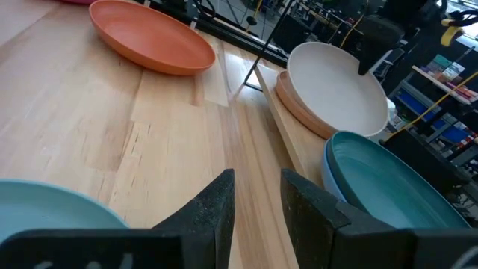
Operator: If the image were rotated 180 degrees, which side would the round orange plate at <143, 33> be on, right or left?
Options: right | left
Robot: right
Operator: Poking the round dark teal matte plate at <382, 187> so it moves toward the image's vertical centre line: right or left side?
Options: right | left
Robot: right
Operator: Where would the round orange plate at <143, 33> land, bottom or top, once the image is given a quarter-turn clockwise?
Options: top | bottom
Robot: top
